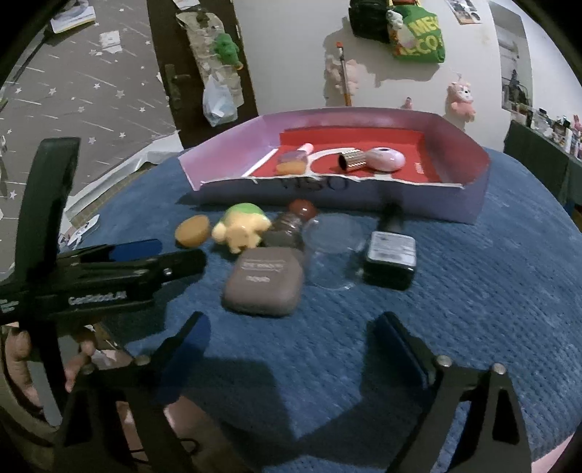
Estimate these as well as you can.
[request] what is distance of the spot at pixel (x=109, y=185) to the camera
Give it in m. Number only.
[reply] 0.568
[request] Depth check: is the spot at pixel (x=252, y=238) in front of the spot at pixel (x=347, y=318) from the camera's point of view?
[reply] no
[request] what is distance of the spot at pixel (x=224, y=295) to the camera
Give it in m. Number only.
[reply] 0.135
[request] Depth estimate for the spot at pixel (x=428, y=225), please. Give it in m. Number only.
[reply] 0.166
